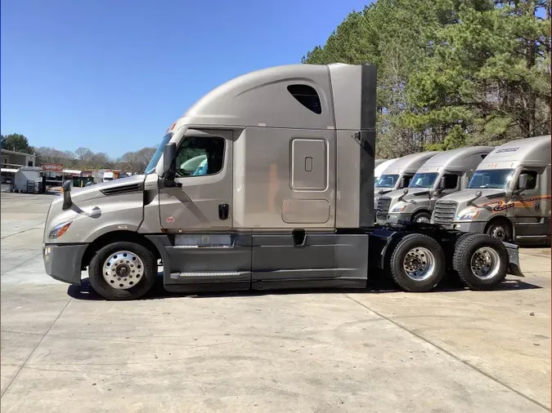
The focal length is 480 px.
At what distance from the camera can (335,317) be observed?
6.27 metres

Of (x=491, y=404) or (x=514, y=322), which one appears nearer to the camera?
(x=491, y=404)

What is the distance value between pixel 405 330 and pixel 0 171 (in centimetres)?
501

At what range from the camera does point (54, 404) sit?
3.65m

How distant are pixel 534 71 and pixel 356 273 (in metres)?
13.8

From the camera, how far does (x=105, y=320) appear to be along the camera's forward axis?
5992 millimetres

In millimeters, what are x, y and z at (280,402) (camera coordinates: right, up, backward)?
(39, -1563, -3785)

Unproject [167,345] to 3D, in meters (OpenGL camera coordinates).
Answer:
(-1.16, -1.48, -5.06)

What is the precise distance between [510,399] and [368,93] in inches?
193

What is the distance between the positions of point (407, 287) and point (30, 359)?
5.59m

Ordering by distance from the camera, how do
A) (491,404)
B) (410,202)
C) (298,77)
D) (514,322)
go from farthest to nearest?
(410,202) → (298,77) → (514,322) → (491,404)

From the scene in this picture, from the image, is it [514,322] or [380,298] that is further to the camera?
[380,298]

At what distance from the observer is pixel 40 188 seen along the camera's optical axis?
63.4 metres

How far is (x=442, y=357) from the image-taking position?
4.83m

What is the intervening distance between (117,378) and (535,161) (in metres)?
13.6

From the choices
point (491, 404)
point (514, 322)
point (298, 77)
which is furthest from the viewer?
point (298, 77)

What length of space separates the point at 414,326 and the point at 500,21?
1562cm

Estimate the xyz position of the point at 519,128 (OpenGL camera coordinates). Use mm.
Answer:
(10867, 3483, -21234)

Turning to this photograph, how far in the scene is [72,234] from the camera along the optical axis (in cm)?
684

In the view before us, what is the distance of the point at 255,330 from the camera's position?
5.61 meters

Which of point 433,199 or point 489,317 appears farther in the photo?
point 433,199

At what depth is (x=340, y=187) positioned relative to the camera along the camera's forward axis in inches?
293

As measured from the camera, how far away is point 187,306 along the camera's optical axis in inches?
267
